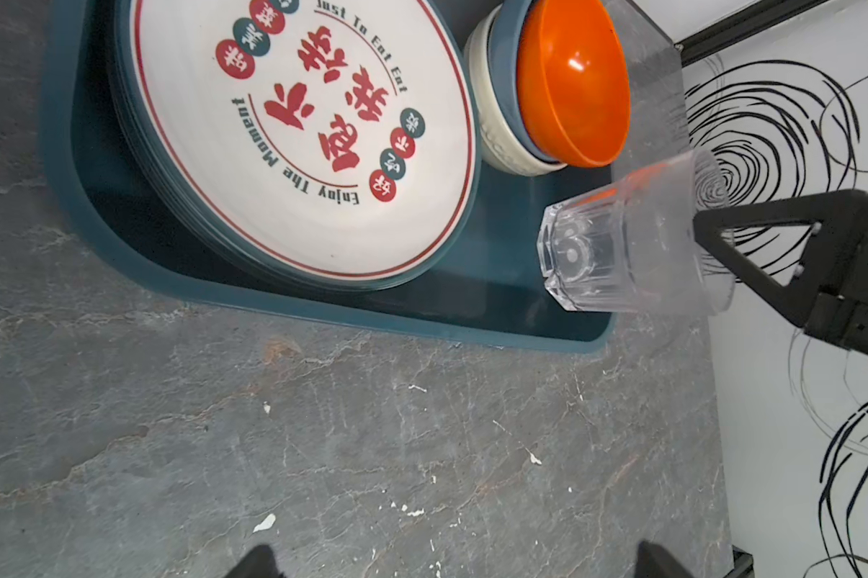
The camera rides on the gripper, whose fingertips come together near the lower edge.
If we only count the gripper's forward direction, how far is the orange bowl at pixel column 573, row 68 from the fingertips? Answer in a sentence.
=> For the fingertips to be even with the orange bowl, the arm must advance 12.6 inches.
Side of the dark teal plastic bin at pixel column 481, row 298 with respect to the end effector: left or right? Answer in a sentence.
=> The dark teal plastic bin lies to the gripper's right.
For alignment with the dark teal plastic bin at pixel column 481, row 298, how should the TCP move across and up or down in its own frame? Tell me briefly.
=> It's 0.8 inches to the right and 3.4 inches down.
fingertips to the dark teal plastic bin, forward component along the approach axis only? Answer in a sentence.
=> For the fingertips to be even with the dark teal plastic bin, the arm must advance 10.6 inches.
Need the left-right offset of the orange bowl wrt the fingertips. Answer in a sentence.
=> Laterally, the orange bowl lies away from the gripper tips by 3.4 inches to the right.
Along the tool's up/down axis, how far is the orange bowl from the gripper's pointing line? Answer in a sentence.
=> According to the wrist camera, the orange bowl sits relative to the claw's center line at 2.6 inches up.
